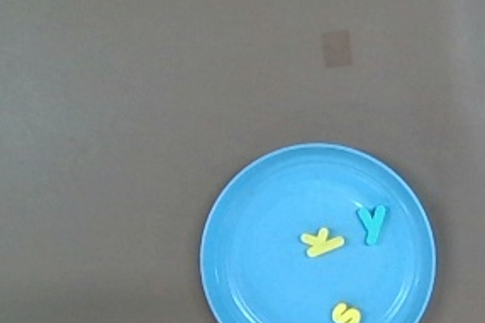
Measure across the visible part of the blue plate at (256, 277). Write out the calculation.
Actual span: about 19.9 cm
Opposite edges: (200, 260), (436, 260)
Span in the image = 436 - 200 = 236 px
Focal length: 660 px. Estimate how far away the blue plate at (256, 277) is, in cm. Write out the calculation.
Distance from the camera = focal length * actual span / span in the image = 660 * 19.9 / 236 = 55.7 cm
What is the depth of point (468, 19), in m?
0.555
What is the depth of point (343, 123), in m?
0.565
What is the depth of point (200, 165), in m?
0.570
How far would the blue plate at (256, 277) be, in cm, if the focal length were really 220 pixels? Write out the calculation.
Distance from the camera = focal length * actual span / span in the image = 220 * 19.9 / 236 = 18.6 cm
